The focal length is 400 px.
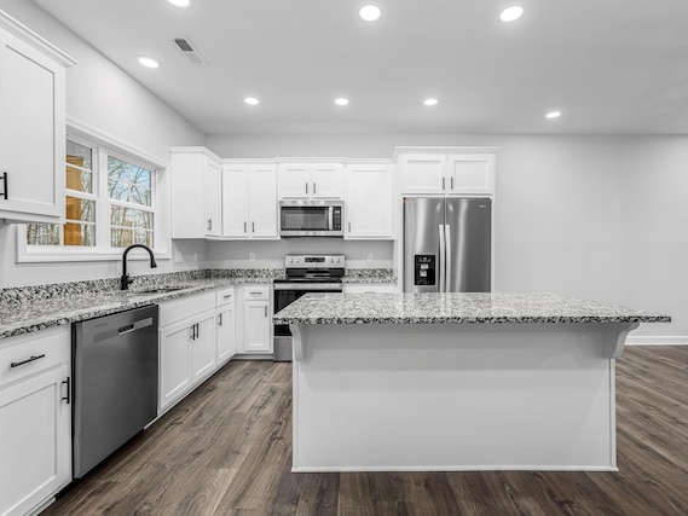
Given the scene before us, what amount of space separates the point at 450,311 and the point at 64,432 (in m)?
1.98

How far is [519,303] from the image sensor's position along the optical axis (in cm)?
219

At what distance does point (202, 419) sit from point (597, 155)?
5243mm

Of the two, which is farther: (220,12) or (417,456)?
(220,12)

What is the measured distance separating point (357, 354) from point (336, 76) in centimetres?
241

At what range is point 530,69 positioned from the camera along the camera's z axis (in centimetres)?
319

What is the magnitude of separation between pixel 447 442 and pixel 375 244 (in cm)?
305

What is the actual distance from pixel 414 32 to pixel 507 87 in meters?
1.30

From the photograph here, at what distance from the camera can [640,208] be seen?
15.9 feet

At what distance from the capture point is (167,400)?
2923mm

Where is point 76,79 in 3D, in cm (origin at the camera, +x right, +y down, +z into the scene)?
(-186, -125, 284)

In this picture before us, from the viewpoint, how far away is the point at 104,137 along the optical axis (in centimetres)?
310

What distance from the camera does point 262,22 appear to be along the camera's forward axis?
2.64 metres

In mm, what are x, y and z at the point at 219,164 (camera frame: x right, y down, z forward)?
(-1436, -1077, 4638)

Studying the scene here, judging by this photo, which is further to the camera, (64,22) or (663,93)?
(663,93)

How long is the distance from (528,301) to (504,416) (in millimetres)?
665

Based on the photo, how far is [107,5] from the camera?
252 centimetres

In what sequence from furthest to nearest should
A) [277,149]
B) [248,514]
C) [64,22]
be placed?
[277,149] > [64,22] > [248,514]

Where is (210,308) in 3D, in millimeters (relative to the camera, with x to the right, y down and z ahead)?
(-1222, 469, 3697)

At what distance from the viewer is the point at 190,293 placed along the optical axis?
3.24 metres

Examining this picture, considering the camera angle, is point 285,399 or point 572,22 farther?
point 285,399

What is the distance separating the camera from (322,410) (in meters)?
2.15

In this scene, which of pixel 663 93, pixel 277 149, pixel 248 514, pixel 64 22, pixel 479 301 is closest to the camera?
pixel 248 514
